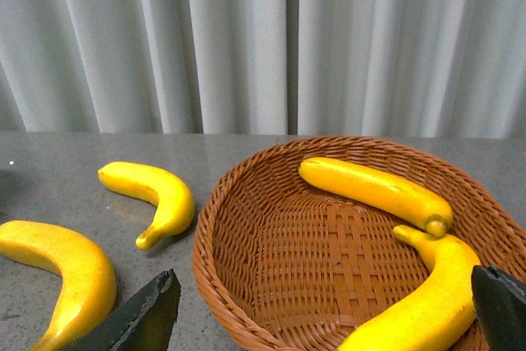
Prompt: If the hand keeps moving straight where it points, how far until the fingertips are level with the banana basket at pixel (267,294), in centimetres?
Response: Approx. 13.9 centimetres.

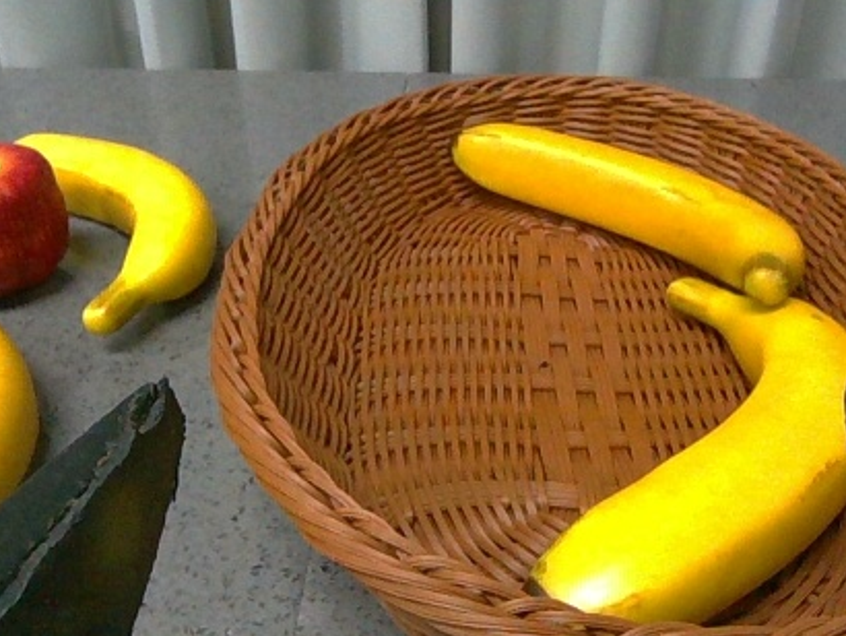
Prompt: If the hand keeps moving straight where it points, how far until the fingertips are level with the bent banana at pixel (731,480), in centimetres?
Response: Approx. 8.6 centimetres.

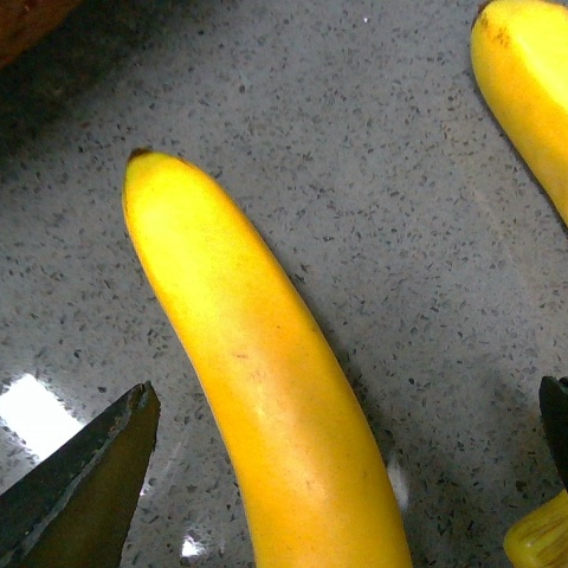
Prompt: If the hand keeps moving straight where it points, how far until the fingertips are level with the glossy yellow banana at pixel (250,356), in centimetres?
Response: Approx. 1.1 centimetres.

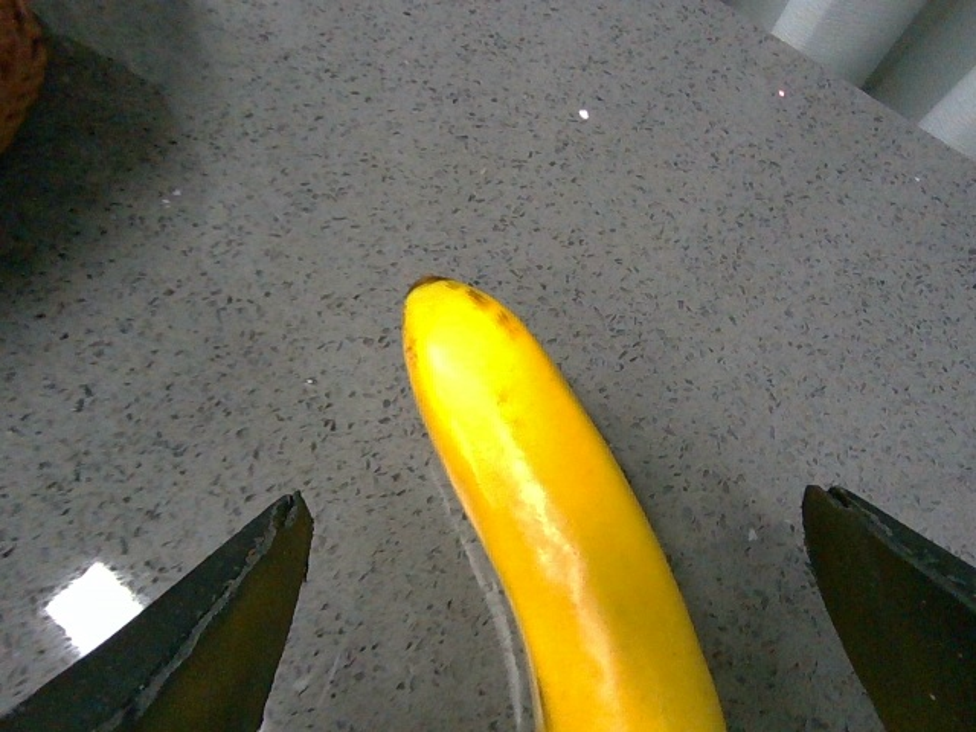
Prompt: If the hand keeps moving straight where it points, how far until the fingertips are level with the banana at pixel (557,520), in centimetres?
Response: Approx. 1.6 centimetres.

